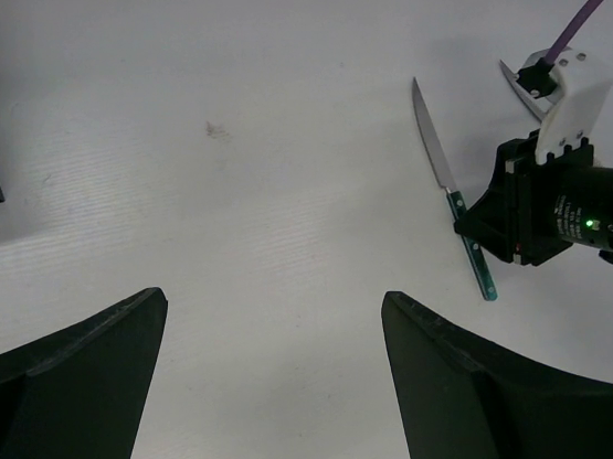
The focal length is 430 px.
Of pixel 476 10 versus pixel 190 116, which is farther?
pixel 476 10

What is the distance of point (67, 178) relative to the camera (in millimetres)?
317

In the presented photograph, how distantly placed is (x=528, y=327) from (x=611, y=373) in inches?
5.02

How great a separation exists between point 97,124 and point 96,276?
11.7 centimetres

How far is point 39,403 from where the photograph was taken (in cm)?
7.3

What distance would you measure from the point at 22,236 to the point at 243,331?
7.02 inches

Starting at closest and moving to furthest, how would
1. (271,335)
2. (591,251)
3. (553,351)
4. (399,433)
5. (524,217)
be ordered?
1. (524,217)
2. (271,335)
3. (399,433)
4. (553,351)
5. (591,251)

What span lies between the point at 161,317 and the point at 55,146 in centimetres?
23.6

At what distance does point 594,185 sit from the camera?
0.959 feet

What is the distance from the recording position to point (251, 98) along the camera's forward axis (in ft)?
1.232

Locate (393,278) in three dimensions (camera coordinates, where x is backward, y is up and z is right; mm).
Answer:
(-401, -46, 80)

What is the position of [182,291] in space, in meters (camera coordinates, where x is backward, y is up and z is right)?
(-0.335, -0.049, -0.098)

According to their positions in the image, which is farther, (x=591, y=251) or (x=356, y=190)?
(x=591, y=251)

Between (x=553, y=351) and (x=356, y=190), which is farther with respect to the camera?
(x=553, y=351)

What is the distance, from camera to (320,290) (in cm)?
37.5

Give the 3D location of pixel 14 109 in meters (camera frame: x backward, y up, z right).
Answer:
(-0.310, 0.088, -0.214)

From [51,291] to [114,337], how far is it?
24.1 cm

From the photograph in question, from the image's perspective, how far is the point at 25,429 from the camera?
6.9cm

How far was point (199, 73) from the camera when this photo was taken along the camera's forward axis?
0.362 meters

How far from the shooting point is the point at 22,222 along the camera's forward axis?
0.992ft

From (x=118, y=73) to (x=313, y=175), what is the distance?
0.178 metres

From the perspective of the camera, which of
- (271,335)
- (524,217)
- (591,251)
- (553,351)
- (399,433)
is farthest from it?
(591,251)

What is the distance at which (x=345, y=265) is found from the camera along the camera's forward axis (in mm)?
386
